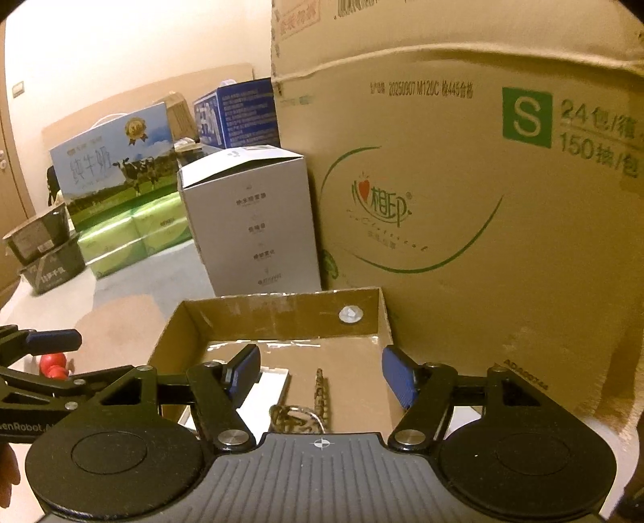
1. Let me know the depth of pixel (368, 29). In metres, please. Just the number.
0.161
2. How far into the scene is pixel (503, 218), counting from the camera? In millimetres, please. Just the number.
145
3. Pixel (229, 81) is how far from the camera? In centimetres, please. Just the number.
143.6
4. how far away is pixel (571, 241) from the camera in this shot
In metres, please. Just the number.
0.112
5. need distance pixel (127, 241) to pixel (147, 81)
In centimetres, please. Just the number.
135.1
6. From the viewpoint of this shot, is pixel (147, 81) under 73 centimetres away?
no
